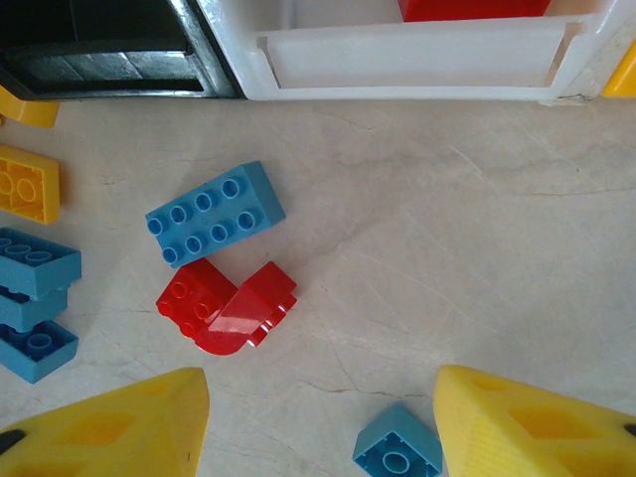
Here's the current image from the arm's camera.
> In the camera's view, which direction should the gripper travel to get farther from the small blue brick seen at (x=38, y=267), right or left?
right
> From the camera's perspective, should a hand pushing the small blue brick seen at (x=38, y=267) sideways toward the gripper start on its left or right side?
left
